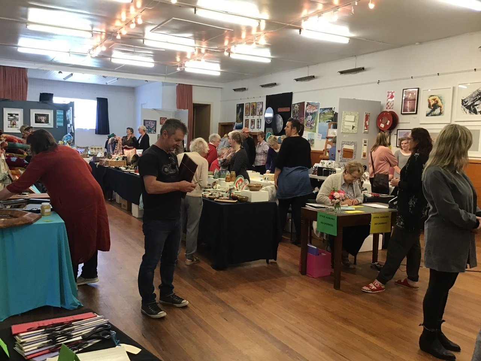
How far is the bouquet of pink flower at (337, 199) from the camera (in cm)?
414.5
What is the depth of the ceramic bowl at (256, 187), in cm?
468.8
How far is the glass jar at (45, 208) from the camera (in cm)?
327.9
